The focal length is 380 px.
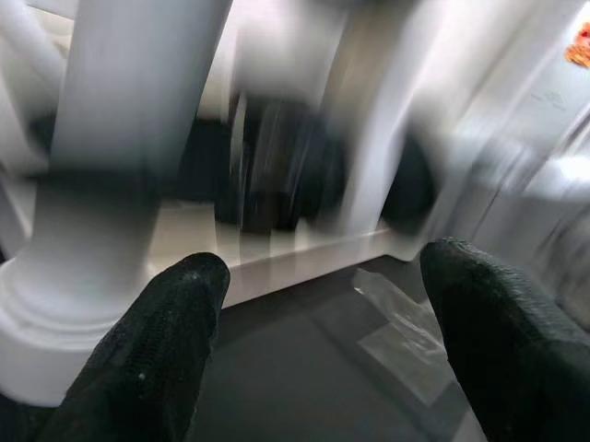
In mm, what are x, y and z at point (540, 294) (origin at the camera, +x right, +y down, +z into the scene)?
(45, 14, 69)

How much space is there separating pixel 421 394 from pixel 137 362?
0.31 metres

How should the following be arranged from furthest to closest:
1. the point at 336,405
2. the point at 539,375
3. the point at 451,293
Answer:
the point at 336,405, the point at 451,293, the point at 539,375

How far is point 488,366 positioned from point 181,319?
2.27 inches

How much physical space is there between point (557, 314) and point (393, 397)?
26.4cm

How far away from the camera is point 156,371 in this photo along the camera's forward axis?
61 millimetres

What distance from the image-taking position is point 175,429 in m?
0.07

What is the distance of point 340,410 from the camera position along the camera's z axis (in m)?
0.27

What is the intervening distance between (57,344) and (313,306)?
22.7 cm

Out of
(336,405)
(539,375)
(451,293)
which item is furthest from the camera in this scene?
(336,405)

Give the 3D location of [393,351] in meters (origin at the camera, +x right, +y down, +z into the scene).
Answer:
(0.087, 0.119, 0.343)

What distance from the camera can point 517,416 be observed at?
62 mm

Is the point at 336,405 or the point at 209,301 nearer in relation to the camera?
the point at 209,301

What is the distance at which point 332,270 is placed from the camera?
1.310ft

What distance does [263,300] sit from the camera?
0.33m

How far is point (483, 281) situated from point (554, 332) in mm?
16

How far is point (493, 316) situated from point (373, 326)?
30.8 centimetres

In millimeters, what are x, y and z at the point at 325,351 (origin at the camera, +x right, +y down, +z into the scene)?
(23, 107, 308)

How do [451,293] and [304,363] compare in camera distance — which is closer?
[451,293]

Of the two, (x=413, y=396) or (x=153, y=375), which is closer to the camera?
(x=153, y=375)

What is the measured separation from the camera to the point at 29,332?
6.08 inches

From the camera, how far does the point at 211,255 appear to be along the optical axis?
0.10 meters

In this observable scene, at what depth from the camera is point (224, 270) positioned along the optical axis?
0.10 metres
